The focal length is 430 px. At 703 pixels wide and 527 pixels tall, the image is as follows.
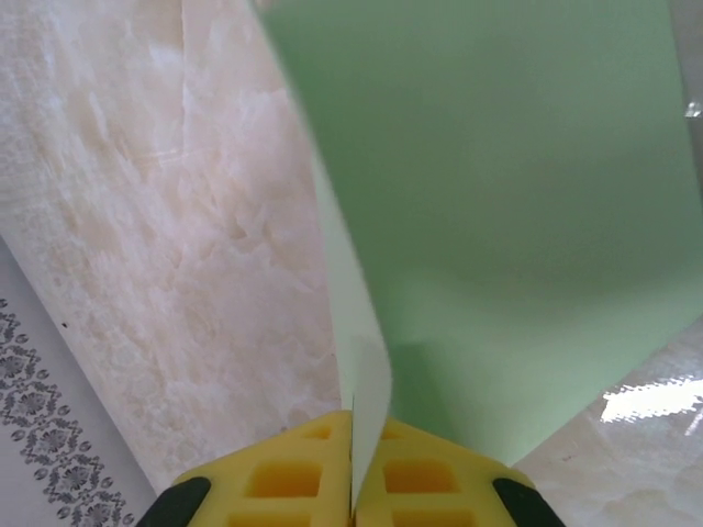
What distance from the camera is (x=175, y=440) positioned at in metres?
0.398

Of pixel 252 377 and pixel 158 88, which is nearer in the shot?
pixel 158 88

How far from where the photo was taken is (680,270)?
8.5cm

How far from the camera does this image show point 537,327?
11.0 cm

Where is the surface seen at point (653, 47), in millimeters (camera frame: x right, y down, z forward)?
(53, -39, 76)

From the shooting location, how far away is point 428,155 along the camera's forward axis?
112 millimetres

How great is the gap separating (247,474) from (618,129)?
9.1cm

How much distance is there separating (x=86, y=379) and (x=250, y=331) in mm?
512

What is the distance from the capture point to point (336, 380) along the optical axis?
18.2 centimetres

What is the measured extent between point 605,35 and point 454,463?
0.081 meters

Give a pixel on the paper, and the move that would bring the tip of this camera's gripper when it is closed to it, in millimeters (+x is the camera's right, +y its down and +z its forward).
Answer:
(494, 165), offset (33, -60, 8)

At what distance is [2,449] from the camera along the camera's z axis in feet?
1.746

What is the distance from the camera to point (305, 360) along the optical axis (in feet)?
0.629

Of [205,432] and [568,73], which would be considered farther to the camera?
[205,432]

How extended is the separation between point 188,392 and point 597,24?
320 millimetres

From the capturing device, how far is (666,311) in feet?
0.294

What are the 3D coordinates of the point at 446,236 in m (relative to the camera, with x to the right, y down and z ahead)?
(0.026, -0.009, 0.118)

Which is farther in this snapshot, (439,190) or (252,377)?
(252,377)
